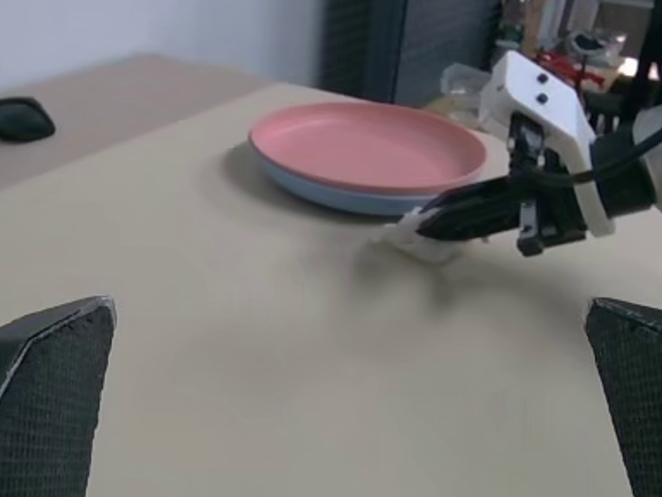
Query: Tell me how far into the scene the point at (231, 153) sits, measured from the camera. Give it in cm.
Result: 58.8 cm.
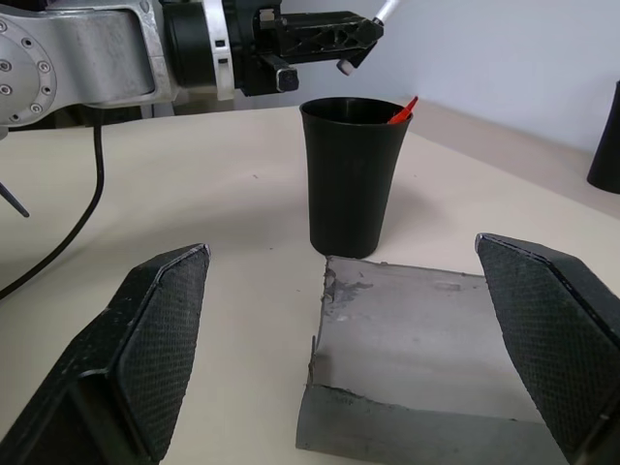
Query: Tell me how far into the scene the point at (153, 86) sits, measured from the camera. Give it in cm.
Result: 21.4 cm.
